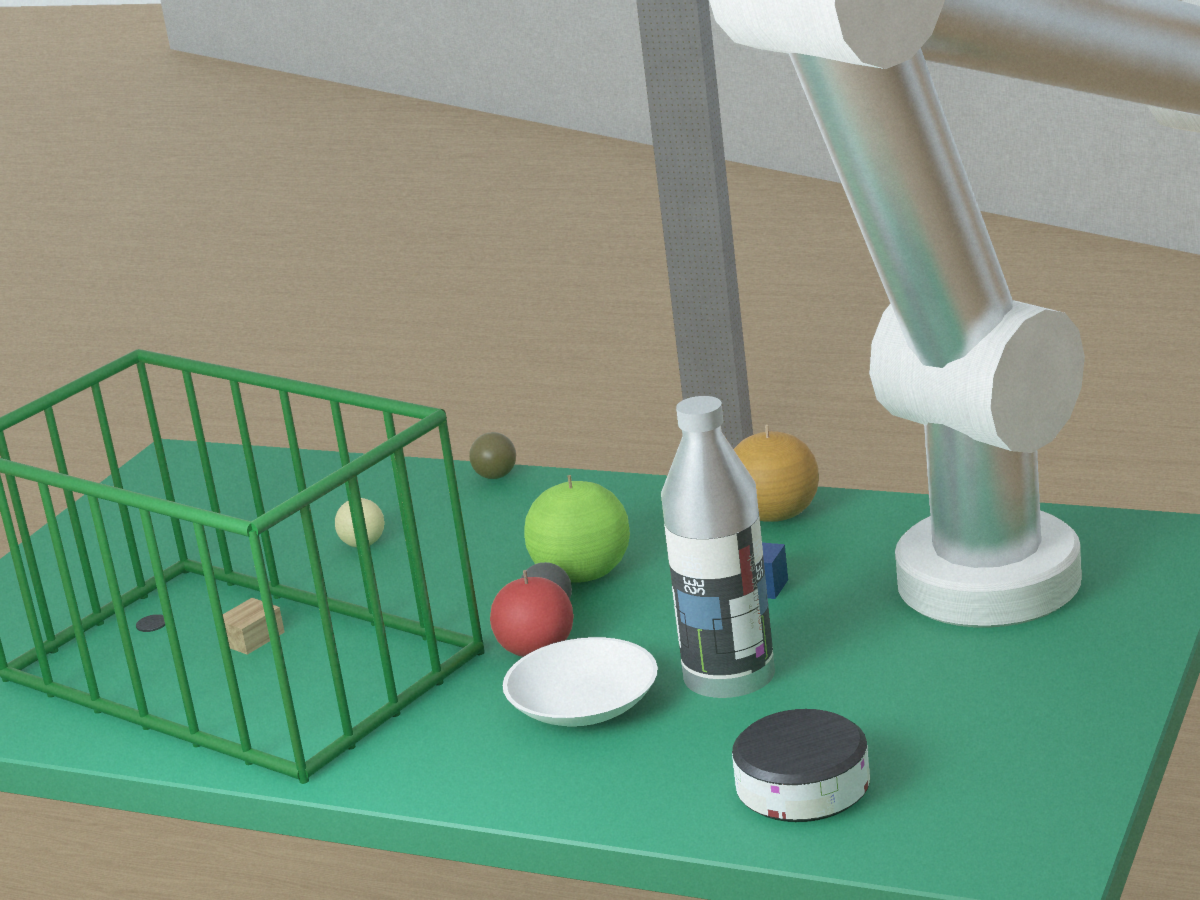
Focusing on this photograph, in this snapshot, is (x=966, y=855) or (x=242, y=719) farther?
(x=242, y=719)

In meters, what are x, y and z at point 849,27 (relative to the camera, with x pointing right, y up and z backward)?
(0.147, 0.249, -1.349)

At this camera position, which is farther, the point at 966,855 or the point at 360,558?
the point at 360,558

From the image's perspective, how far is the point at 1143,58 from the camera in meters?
1.578

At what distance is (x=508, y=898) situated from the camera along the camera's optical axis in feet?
8.493

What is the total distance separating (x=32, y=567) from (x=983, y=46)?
31.34 inches

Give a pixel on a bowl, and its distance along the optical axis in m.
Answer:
(580, 680), 1.604 m

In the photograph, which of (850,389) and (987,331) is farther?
(850,389)

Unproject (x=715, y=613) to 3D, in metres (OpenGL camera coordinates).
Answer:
(0.078, -0.110, -1.540)

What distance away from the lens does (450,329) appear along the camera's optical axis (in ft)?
13.937

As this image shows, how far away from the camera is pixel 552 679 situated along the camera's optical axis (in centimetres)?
160.5

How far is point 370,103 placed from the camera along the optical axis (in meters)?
5.764

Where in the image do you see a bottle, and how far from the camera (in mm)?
(716,559), 1523 mm

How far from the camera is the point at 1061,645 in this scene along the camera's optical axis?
1.576 m

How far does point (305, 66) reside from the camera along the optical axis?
6.080 m

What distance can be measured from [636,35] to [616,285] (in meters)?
0.923

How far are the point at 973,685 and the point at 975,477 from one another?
148mm

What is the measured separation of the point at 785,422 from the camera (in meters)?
3.684

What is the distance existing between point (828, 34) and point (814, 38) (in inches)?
0.61
